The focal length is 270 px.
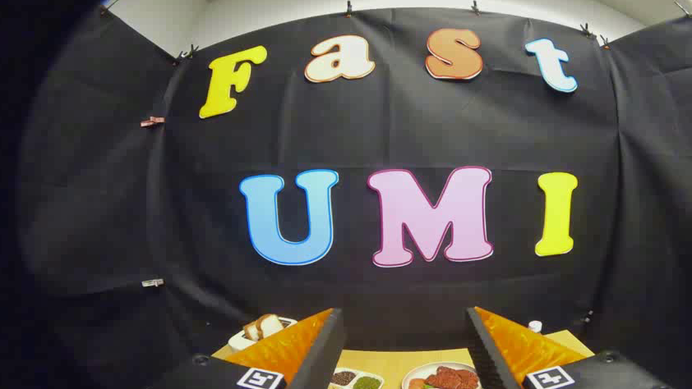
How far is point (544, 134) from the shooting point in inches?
25.98

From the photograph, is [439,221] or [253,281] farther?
[253,281]

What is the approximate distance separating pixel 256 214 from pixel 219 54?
78.4 centimetres

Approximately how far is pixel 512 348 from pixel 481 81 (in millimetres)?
865

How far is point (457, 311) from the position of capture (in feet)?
2.318

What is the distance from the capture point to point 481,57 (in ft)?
2.303

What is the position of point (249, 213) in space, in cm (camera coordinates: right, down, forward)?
(-31.7, 6.7, 83.7)

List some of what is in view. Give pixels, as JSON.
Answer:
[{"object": "small white-capped bottle", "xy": [534, 325]}]

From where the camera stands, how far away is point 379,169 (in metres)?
0.758

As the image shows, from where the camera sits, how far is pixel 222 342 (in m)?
0.877

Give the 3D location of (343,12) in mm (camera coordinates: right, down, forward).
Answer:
(-66, -781, 794)

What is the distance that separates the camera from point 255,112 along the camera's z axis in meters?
0.840

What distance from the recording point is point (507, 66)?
0.683 meters

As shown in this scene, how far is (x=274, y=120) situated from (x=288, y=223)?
37.6 cm

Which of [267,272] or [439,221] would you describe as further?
[267,272]

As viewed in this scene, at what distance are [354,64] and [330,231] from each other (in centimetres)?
60.7

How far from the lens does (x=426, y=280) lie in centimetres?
72.8
